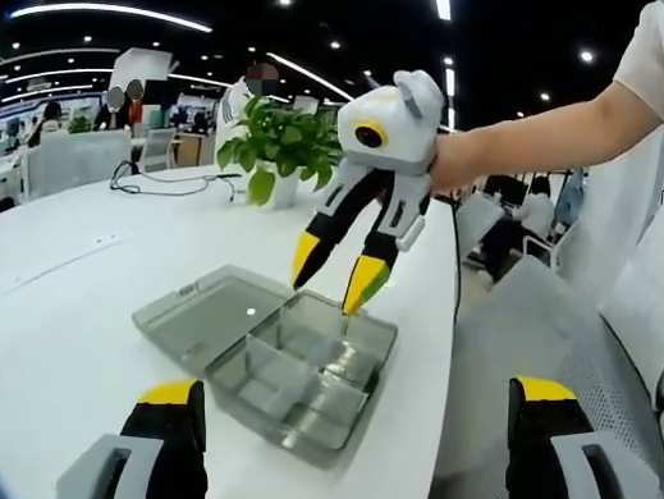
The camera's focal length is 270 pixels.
depth of the box at (238, 372)
(Unit: cm) Roughly is fine.
About 21 centimeters.
depth of the surface at (197, 110)
(Unit: cm) Roughly is fine.
About 427 centimeters.
depth of the surface at (332, 317)
(Unit: cm) Roughly is fine.
About 29 centimeters.
depth of the surface at (205, 160)
(Unit: cm) Roughly is fine.
About 420 centimeters.
depth of the surface at (353, 344)
(Unit: cm) Roughly is fine.
About 29 centimeters.
